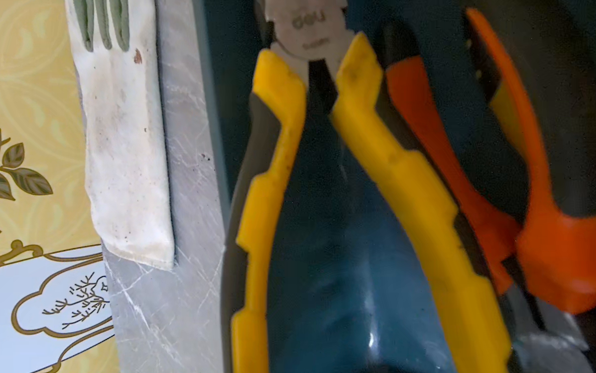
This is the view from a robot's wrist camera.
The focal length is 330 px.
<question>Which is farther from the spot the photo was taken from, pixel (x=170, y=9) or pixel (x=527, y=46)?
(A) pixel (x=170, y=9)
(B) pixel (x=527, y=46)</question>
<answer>A</answer>
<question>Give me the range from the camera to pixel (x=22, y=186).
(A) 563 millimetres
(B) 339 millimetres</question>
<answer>B</answer>
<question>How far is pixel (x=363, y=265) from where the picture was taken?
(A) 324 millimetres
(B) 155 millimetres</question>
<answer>B</answer>
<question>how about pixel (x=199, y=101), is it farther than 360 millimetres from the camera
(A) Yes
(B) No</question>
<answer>B</answer>
